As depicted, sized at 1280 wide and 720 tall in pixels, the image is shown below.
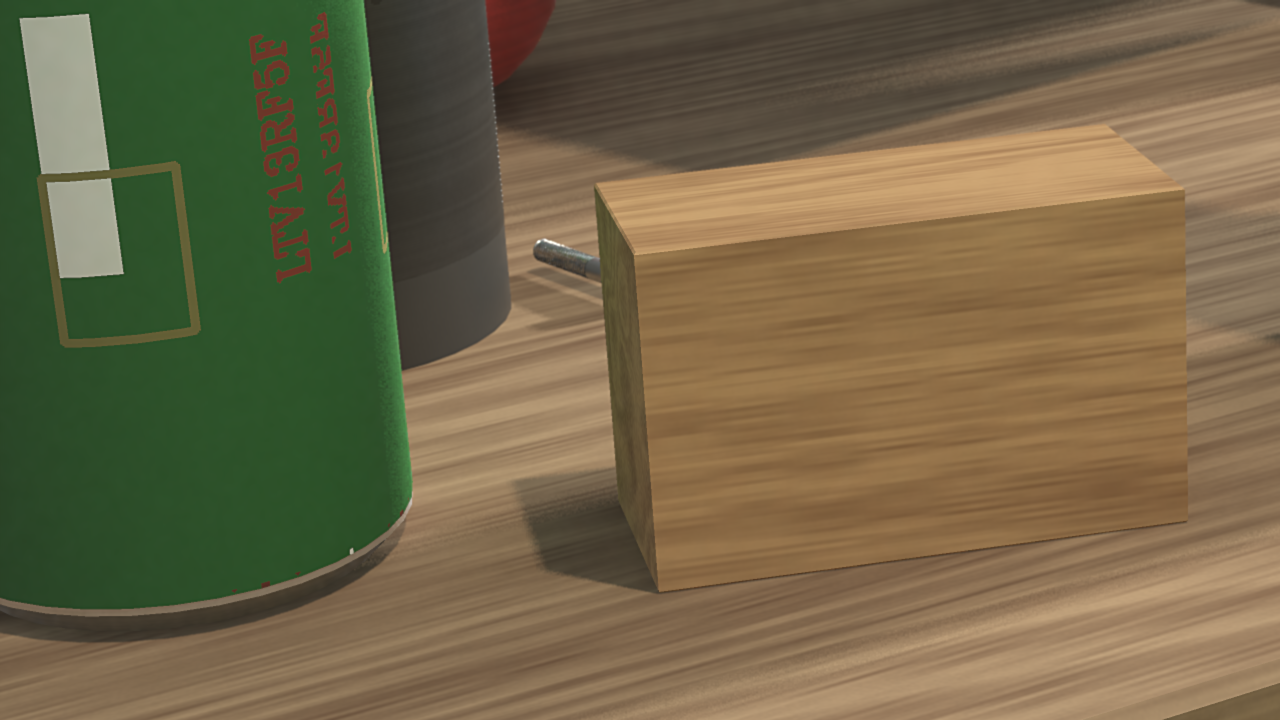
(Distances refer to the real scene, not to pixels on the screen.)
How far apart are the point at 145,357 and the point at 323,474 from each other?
0.100 feet

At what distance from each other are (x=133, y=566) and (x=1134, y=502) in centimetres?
13.1

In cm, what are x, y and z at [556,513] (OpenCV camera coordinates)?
(-1.2, 2.1, 42.8)

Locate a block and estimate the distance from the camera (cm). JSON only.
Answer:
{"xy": [895, 353], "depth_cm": 39.5}

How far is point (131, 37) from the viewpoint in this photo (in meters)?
0.370

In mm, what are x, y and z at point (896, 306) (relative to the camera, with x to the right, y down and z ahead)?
(33, -7, 392)

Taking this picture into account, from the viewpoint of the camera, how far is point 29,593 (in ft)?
1.306

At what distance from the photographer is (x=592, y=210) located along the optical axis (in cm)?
56.2

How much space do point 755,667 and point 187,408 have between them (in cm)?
7.9

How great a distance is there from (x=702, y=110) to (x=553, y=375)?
15.2 centimetres

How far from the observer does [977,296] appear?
0.394m

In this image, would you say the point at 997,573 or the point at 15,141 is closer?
the point at 15,141

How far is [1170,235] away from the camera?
15.58 inches

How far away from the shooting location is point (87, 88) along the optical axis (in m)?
0.372

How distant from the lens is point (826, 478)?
0.399m

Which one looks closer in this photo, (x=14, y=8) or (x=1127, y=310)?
(x=14, y=8)

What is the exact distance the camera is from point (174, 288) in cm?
38.2
